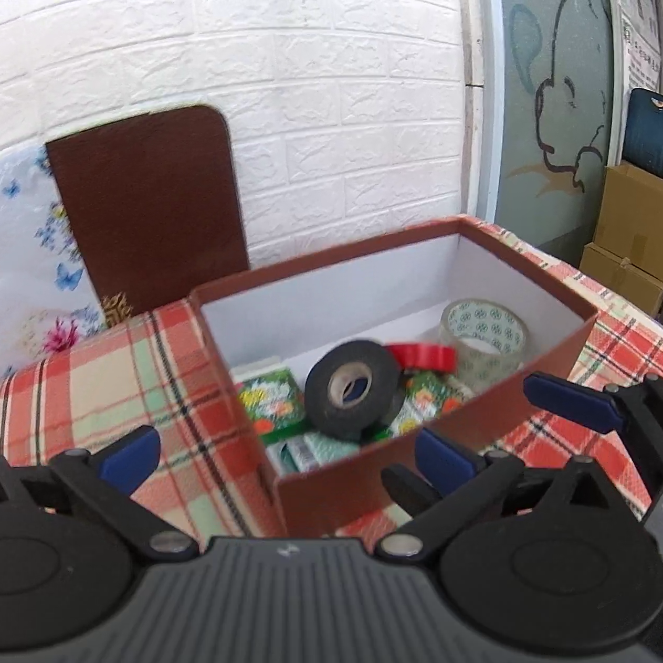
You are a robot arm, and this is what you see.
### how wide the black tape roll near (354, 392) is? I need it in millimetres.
74 mm

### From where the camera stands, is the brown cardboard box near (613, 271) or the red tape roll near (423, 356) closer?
the red tape roll

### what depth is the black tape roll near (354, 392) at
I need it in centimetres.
28.1 cm

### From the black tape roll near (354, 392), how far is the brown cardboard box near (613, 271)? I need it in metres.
1.177 m

